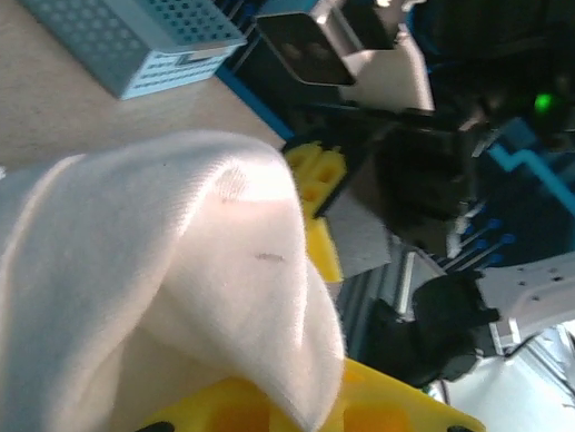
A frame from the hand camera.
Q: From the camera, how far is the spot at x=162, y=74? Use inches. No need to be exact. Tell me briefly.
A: In this image, the depth of the spot at x=162, y=74 is roughly 20in.
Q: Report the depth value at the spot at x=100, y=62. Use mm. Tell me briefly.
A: In this image, the depth of the spot at x=100, y=62 is roughly 471mm.
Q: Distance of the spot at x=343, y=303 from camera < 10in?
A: No
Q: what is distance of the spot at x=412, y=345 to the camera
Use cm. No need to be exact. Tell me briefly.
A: The distance from the camera to the spot at x=412, y=345 is 43cm.
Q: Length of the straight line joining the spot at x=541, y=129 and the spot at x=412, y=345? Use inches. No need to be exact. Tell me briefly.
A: Straight-line distance, the spot at x=541, y=129 to the spot at x=412, y=345: 10in.
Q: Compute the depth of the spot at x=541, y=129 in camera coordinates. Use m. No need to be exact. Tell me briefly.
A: The z-distance from the camera to the spot at x=541, y=129 is 0.24m.
